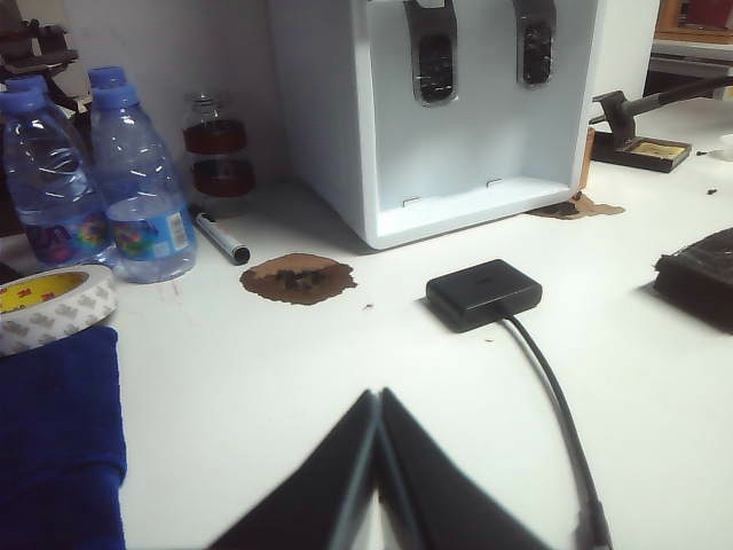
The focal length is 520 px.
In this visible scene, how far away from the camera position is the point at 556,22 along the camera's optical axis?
1.495 feet

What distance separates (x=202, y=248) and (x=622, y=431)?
1.331ft

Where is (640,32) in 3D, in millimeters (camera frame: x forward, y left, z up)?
(808, -409, 378)

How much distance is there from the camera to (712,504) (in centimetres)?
26.0

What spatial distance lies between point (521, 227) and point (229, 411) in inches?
13.00

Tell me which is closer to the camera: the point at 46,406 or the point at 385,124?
the point at 46,406

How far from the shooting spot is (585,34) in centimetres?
47.4

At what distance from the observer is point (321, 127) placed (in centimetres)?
51.6

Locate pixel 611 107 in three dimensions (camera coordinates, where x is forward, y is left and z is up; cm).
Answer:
(64.0, -28.7, 20.8)

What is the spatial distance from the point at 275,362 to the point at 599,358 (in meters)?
0.221

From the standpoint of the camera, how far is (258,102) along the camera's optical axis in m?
0.615

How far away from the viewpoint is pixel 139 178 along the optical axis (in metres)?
0.437

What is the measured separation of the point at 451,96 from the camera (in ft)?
1.455

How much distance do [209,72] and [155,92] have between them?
0.062m

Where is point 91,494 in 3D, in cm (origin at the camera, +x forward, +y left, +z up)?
(25.3, 13.8, -10.6)

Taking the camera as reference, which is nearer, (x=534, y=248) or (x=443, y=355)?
(x=443, y=355)

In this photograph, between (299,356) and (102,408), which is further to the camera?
(299,356)

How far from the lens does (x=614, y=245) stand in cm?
47.6

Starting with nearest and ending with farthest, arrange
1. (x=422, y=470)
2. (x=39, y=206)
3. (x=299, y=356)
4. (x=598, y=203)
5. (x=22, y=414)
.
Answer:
1. (x=422, y=470)
2. (x=22, y=414)
3. (x=299, y=356)
4. (x=39, y=206)
5. (x=598, y=203)

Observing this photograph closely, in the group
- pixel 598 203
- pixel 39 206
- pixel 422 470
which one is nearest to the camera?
pixel 422 470

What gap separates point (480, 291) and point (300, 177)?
1.092ft

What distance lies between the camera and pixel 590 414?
0.309m

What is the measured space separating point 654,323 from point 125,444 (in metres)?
0.364
